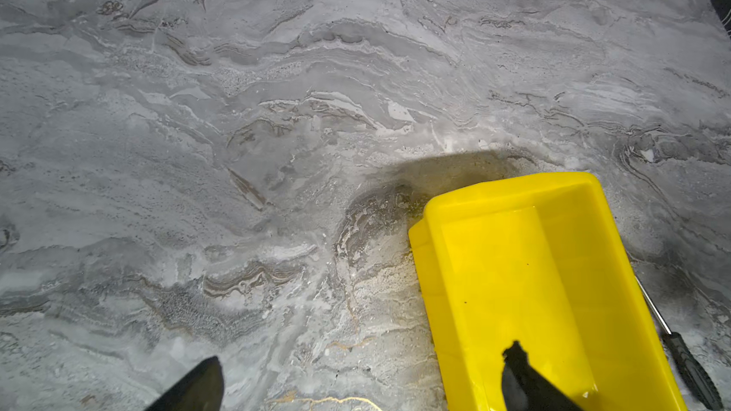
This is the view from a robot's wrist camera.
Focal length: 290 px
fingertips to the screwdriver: 41.9 cm
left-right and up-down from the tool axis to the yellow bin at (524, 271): 17.0 cm right, then 10.2 cm down
